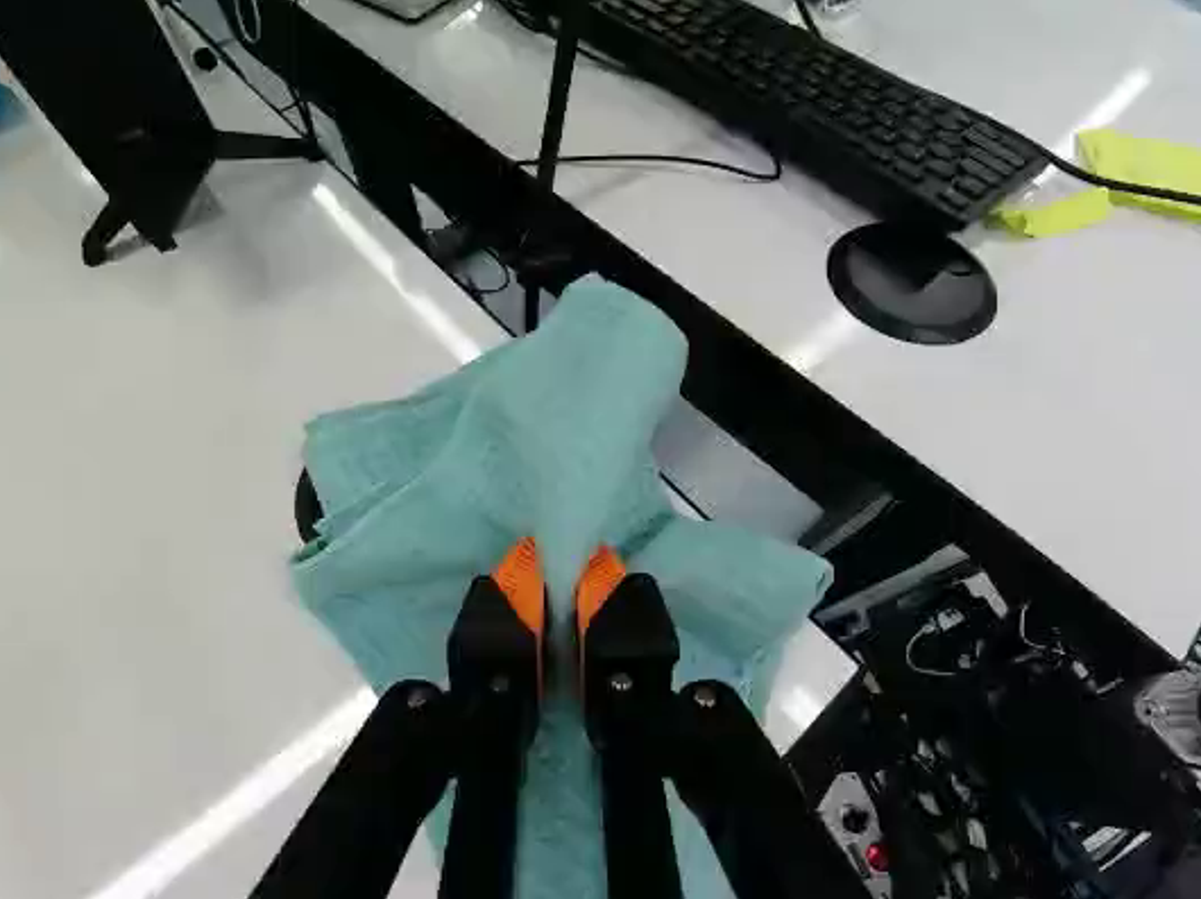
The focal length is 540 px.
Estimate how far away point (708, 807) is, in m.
0.117
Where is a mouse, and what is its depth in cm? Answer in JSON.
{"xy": [912, 284], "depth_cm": 29.3}
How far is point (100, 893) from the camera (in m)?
0.177
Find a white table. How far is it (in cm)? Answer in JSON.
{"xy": [62, 469], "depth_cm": 25.2}
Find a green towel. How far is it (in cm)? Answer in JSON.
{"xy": [592, 413], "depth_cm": 17.5}
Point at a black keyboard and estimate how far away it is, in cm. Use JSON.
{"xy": [762, 71], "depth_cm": 34.0}
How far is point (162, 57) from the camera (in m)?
0.238
